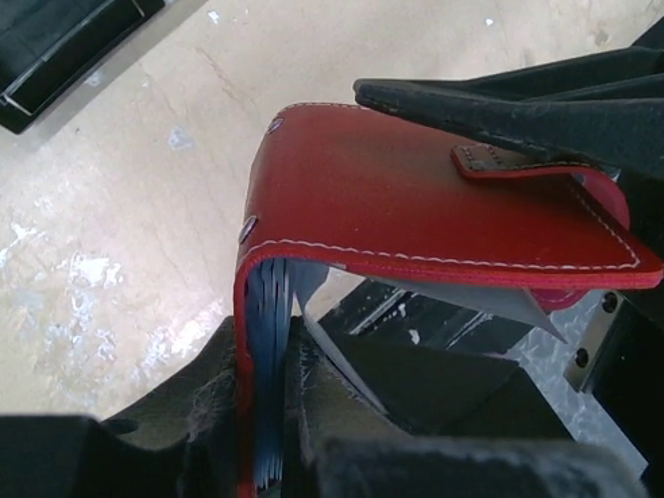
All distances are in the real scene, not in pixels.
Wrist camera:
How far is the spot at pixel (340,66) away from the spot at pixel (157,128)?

14 cm

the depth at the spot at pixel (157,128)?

35 cm

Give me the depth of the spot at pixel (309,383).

9 cm

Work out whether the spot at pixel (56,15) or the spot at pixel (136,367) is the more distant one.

The spot at pixel (136,367)

